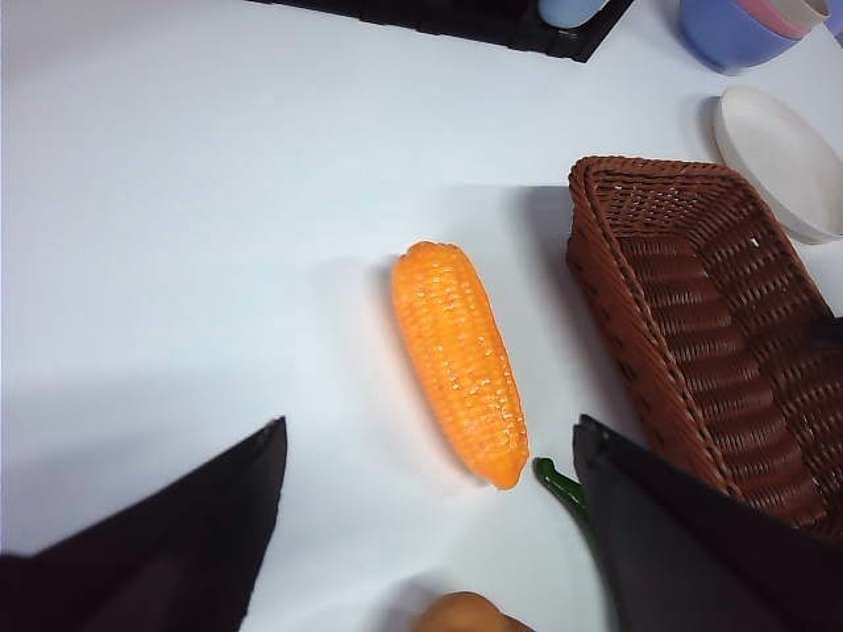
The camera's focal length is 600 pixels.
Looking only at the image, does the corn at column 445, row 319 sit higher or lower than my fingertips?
Higher
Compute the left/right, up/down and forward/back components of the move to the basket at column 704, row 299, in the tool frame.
20.2 centimeters right, 7.2 centimeters down, 30.6 centimeters forward
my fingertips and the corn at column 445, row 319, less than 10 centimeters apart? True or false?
False
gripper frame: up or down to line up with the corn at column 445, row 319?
Down
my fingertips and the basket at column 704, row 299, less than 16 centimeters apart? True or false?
False
